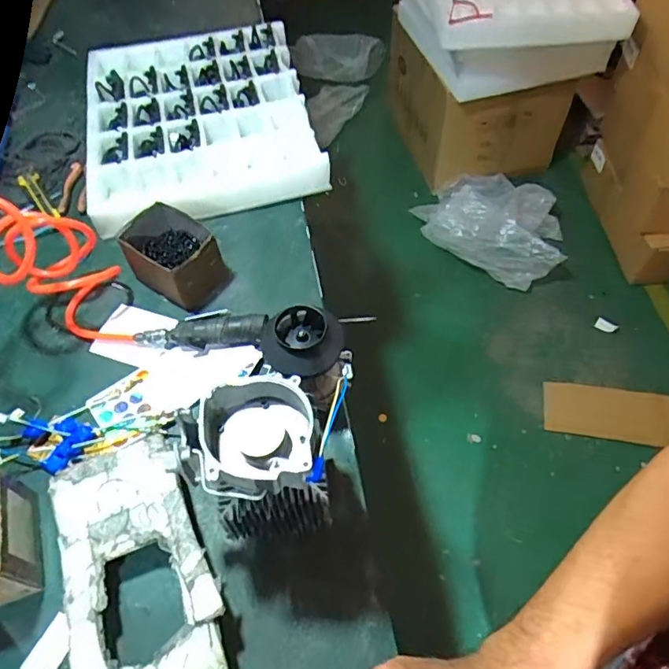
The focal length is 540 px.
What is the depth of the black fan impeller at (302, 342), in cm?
69.2
